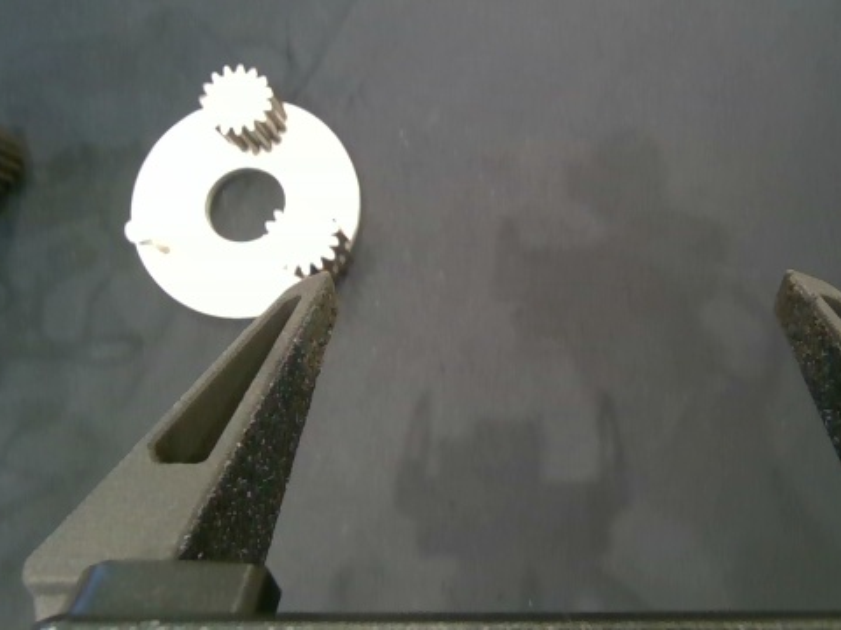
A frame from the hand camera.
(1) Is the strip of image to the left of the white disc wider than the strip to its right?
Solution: no
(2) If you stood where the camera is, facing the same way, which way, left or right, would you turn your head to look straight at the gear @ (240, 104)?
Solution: left
